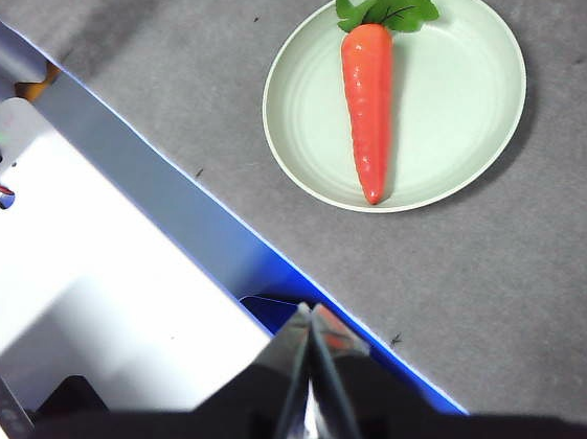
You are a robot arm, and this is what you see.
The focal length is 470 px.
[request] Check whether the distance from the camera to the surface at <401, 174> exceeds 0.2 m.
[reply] Yes
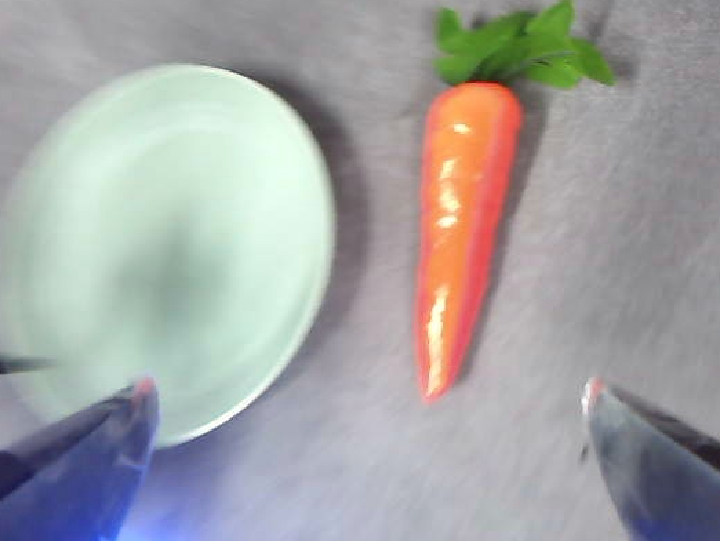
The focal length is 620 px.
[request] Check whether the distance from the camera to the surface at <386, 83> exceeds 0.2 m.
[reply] Yes
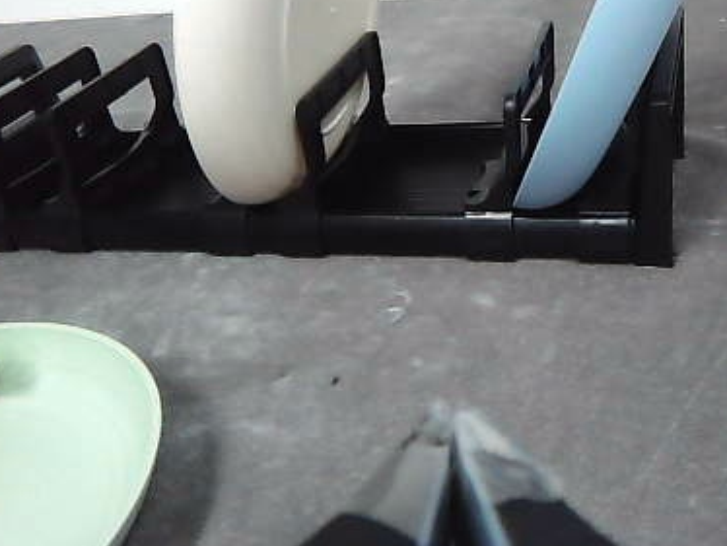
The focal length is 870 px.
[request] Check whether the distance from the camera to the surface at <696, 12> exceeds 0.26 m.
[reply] Yes
